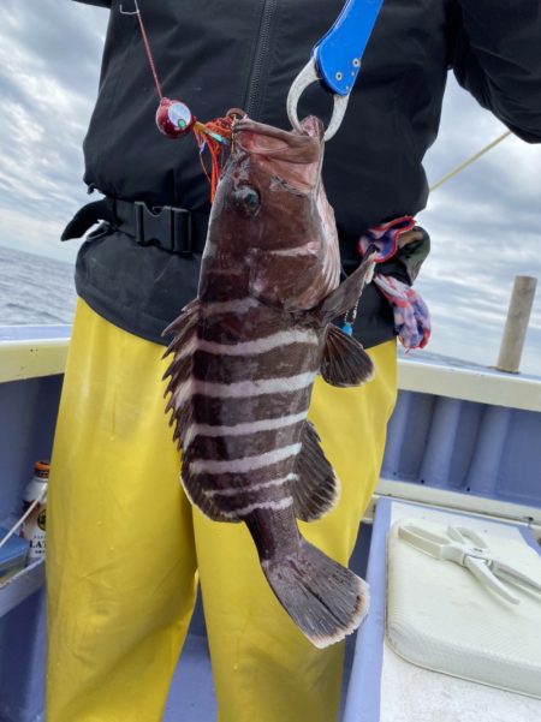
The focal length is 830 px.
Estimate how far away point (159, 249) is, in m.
0.985
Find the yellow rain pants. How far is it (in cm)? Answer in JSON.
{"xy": [177, 547], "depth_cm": 103.6}
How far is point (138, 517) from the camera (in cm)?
101.1
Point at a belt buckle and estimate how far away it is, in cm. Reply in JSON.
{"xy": [164, 228], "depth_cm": 96.4}
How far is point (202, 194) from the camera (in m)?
0.939
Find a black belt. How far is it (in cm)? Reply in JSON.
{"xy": [144, 225], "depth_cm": 98.8}
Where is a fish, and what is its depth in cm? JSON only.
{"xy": [269, 369], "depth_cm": 71.5}
